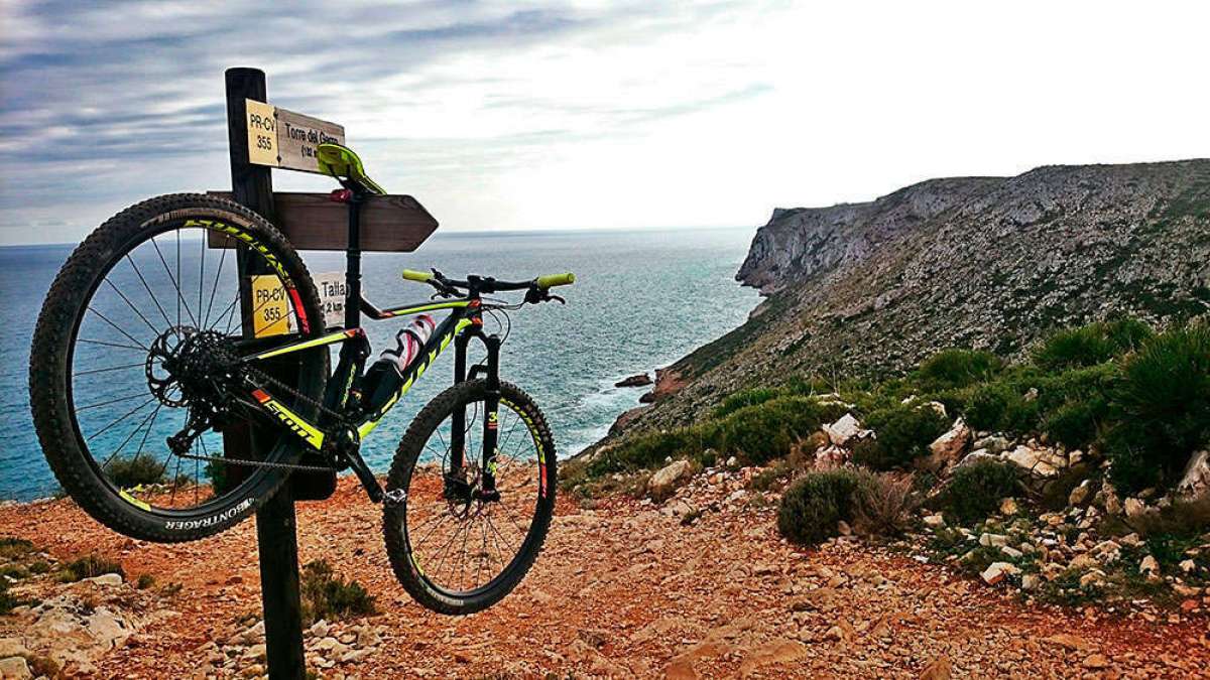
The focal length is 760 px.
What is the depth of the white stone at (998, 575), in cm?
625.0
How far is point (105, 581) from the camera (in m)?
7.63
